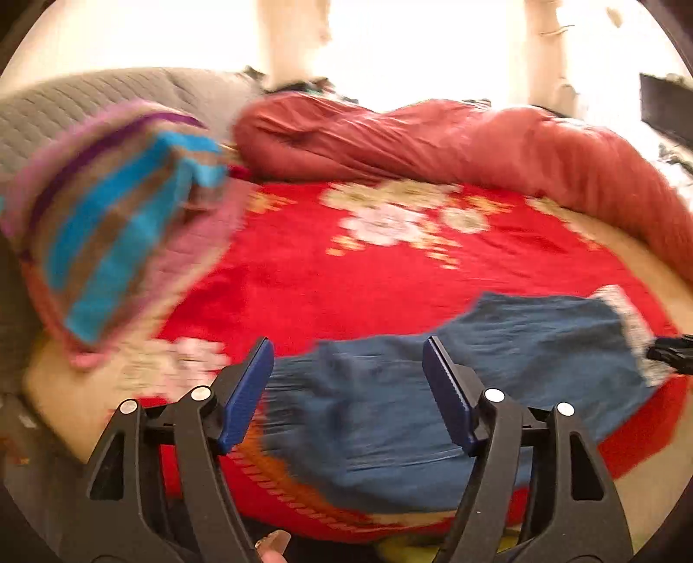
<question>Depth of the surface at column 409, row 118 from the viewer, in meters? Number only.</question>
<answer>0.711</answer>
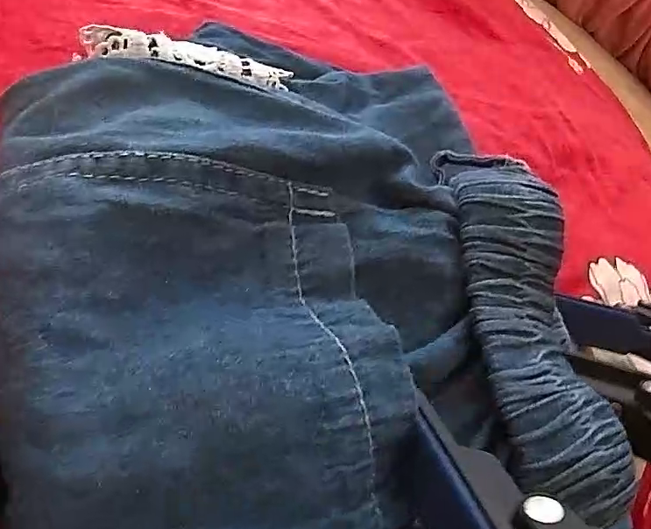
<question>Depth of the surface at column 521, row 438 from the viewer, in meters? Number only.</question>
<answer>0.109</answer>
